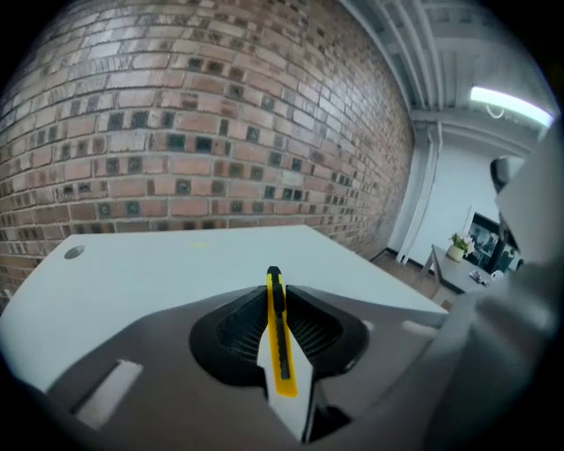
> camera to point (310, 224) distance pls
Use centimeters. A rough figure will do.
67 cm
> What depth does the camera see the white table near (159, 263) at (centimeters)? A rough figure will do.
19 cm
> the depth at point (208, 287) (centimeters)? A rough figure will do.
18 cm
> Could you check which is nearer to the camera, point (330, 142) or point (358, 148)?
point (330, 142)
